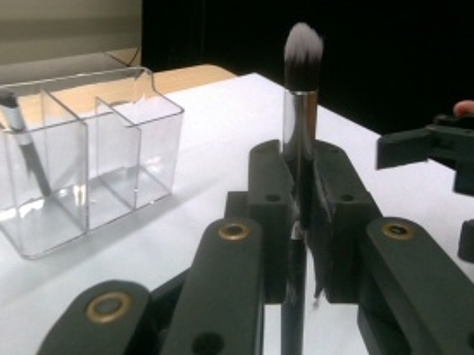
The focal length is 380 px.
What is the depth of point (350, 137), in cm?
52.1
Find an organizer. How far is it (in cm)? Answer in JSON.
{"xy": [80, 168], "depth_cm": 24.2}
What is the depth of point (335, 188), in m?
0.079
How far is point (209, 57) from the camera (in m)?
1.487
